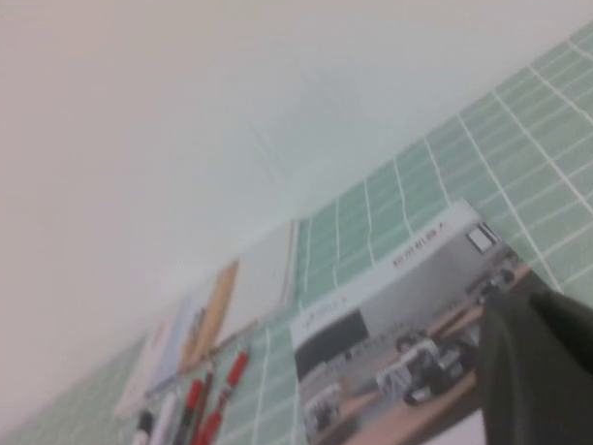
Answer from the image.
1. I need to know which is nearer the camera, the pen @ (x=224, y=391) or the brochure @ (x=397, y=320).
The brochure
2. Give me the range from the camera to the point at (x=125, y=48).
0.715 m
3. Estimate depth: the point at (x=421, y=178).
0.659 m
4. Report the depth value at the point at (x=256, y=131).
0.762 m
